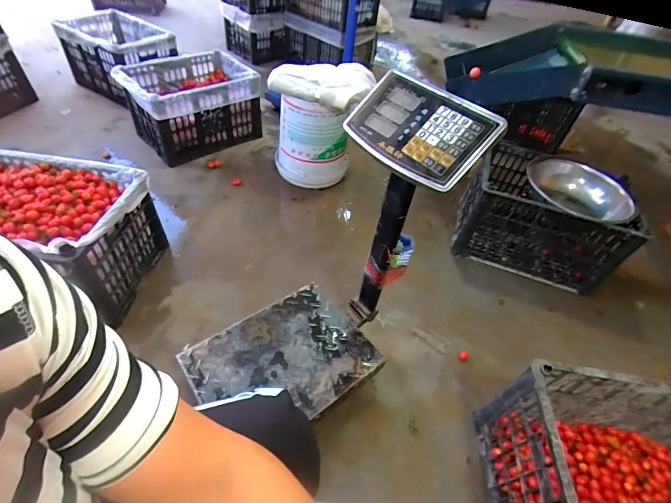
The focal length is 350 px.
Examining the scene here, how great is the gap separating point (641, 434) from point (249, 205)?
1330 mm

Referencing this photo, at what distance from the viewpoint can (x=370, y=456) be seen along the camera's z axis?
30.93 inches

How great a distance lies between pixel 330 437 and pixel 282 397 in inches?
18.35

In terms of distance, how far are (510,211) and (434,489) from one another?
2.660ft

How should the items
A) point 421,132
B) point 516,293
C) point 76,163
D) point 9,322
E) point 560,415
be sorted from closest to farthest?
point 9,322, point 421,132, point 560,415, point 76,163, point 516,293

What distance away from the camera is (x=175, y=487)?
0.849 feet

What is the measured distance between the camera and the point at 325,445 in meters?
0.78

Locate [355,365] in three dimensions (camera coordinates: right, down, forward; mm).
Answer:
(47, 270, 823)

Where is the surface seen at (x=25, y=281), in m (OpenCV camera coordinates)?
(-0.167, 0.016, 0.186)

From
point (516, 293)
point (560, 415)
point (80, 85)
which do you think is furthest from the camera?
point (80, 85)

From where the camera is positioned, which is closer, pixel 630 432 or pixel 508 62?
pixel 630 432

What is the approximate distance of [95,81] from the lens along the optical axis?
174.9 centimetres

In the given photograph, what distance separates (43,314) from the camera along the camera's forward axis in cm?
18.8

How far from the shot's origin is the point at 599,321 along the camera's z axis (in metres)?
1.15

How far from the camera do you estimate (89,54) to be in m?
1.64

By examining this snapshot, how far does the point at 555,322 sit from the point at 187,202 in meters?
1.36

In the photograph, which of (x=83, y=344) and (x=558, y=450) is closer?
(x=83, y=344)

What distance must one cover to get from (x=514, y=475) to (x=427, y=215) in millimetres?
954

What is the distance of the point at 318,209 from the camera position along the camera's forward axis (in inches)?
55.76

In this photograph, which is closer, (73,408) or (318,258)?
(73,408)

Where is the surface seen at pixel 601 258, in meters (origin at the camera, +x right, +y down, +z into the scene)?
(0.883, 0.025, 1.149)

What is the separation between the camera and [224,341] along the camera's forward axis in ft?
2.75

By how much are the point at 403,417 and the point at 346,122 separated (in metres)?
0.70
